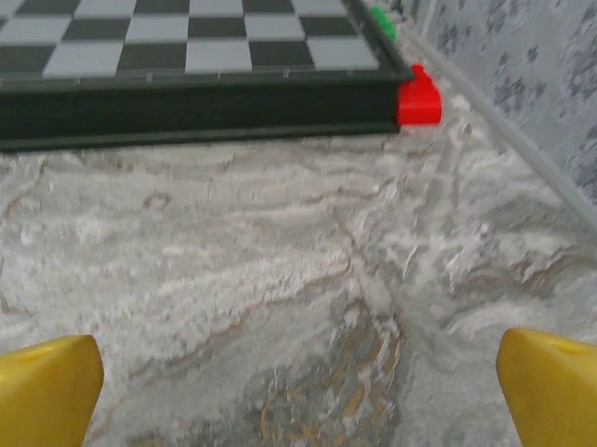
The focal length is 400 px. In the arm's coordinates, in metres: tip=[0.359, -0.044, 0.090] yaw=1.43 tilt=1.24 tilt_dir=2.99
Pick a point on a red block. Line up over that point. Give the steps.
Red block: at (418, 99)
Going straight down, the gripper lands at: (290, 441)
Gap right in the image ≈ 0.085 m
Gap up in the image ≈ 0.202 m
Image right, in the arm's axes = (cos(yaw), sin(yaw)) = (cos(1.43), sin(1.43)) = (0.140, 0.990)
Image up, in the arm's axes = (-sin(yaw), cos(yaw)) = (-0.990, 0.140)
Move = gap right × image right + gap up × image up = 0.085 × (0.140, 0.990) + 0.202 × (-0.990, 0.140) = (-0.188, 0.112) m
Goal = tip + move = (0.359, -0.044) + (-0.188, 0.112) = (0.171, 0.068) m
Length of the move = √((-0.188)² + 0.112²) = 0.219 m
Already lined up (within 0.02 m)? 0.219 ≥ 0.02, so no
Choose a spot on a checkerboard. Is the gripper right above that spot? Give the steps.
Checkerboard: at (171, 46)
Going straight down, the gripper lands at: (290, 441)
Gap right in the image ≈ -0.080 m
Gap up in the image ≈ 0.212 m
Image right, in the arm's axes = (cos(yaw), sin(yaw)) = (cos(1.43), sin(1.43)) = (0.140, 0.990)
Image up, in the arm's axes = (-sin(yaw), cos(yaw)) = (-0.990, 0.140)
Move = gap right × image right + gap up × image up = -0.080 × (0.140, 0.990) + 0.212 × (-0.990, 0.140) = (-0.221, -0.050) m
Goal = tip + move = (0.359, -0.044) + (-0.221, -0.050) = (0.138, -0.094) m
Length of the move = √((-0.221)² + (-0.050)²) = 0.227 m
Lined up (within 0.02 m)? 0.227 ≥ 0.02, so no
